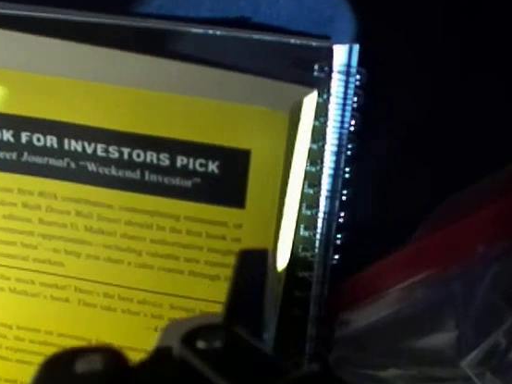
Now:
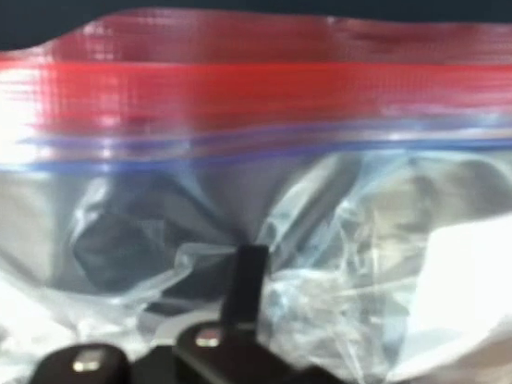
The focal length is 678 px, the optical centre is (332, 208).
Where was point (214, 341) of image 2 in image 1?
on the gripper
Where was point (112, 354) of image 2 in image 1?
on the gripper
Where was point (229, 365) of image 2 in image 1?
on the gripper
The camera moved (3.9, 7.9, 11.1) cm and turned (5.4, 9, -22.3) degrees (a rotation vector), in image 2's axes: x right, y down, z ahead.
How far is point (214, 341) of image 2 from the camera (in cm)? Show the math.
Match in image 1: it moves with the camera, so can't triangulate
Depth by eye: about 11.4 cm
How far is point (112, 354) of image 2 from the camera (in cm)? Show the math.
Match in image 1: it moves with the camera, so can't triangulate
Depth by eye: about 10.9 cm
